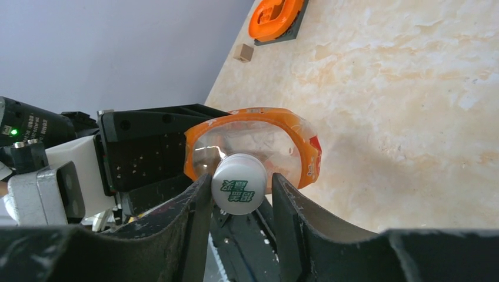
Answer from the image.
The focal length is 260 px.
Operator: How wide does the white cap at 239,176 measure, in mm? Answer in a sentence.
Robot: The breadth of the white cap at 239,176 is about 28 mm.
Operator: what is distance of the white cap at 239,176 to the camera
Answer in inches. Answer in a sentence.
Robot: Relative to the camera, the white cap at 239,176 sits at a depth of 5.2 in.
